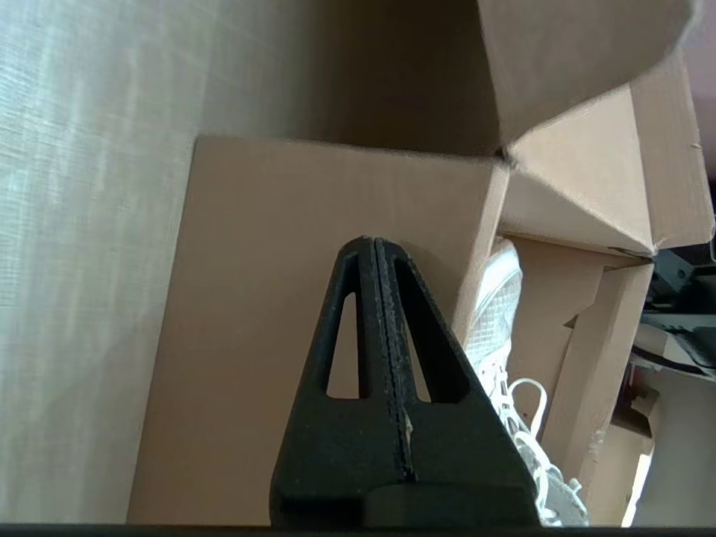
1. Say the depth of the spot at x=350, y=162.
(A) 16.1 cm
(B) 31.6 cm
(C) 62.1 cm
A
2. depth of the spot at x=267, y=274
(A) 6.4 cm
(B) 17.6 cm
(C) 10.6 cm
B
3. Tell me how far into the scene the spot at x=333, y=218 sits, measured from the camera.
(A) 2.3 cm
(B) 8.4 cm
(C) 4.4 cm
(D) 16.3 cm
D
